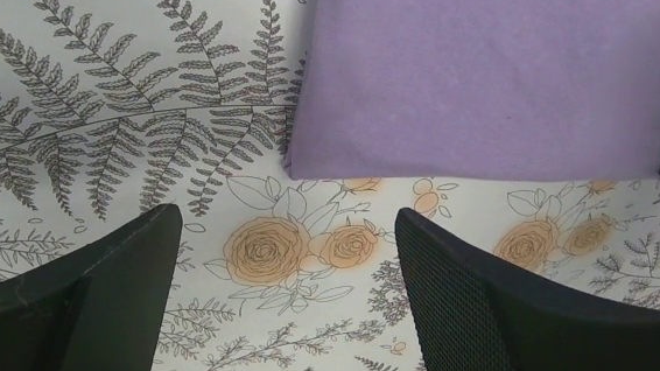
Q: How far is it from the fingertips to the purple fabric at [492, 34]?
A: About 10.7 centimeters.
